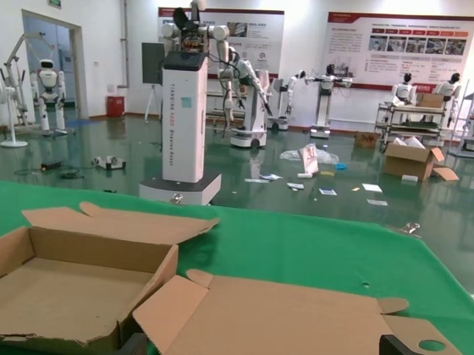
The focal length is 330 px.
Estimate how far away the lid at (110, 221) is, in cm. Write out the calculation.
Physical size ~ 30.1 cm
Opposite edges: (24, 211), (200, 233)
Size in pixels = sqrt((200 - 24)**2 + (233 - 211)**2) = 177 px
Depth = focal length * physical size / size in pixels = 330 * 30.1 / 177 = 56.1 cm
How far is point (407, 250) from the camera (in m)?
0.644
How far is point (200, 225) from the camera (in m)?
0.666
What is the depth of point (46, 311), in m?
0.408
